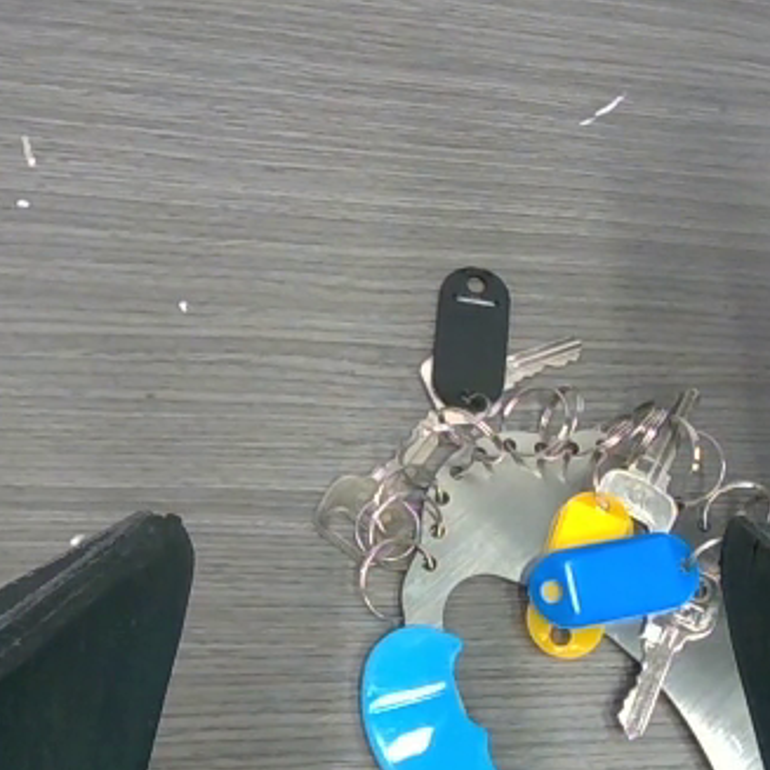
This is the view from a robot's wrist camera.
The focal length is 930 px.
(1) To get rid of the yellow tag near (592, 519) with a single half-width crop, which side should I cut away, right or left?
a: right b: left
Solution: a
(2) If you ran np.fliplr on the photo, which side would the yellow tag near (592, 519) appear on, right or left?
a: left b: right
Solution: a
